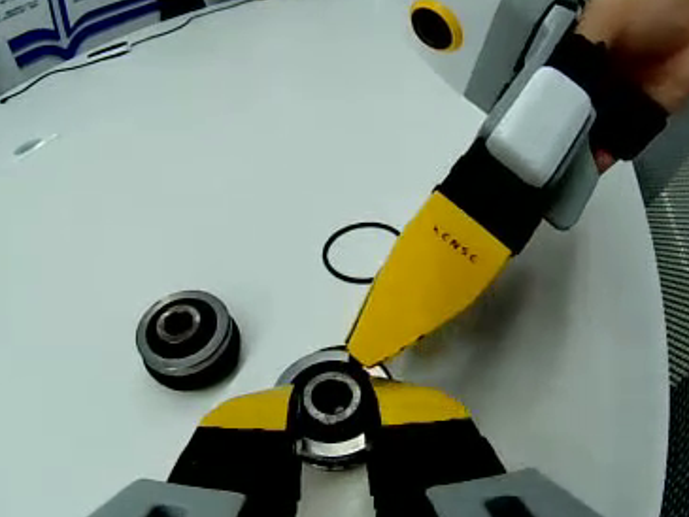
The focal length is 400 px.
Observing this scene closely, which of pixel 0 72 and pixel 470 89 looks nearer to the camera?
pixel 470 89

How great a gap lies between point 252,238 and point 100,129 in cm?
29.4

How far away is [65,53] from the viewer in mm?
1598

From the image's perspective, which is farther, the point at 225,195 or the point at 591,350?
the point at 225,195

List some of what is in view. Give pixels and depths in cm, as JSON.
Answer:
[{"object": "metal wheel", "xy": [333, 406], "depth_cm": 12.3}]

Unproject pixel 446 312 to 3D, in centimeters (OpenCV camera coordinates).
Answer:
(2.9, 1.6, 10.9)

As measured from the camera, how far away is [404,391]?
105 mm

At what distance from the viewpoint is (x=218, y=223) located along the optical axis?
231 mm

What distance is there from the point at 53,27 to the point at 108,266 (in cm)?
224.4

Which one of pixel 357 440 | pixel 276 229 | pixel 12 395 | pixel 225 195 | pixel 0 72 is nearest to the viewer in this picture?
pixel 357 440

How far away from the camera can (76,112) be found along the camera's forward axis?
16.95 inches

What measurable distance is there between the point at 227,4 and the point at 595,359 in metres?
1.415

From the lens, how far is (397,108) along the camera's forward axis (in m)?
0.334

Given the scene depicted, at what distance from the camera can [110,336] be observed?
0.559ft

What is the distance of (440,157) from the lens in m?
0.270

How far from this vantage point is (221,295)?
19.0 cm

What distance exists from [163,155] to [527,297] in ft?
0.952

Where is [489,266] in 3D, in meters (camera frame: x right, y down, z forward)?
(0.039, 0.003, 0.103)
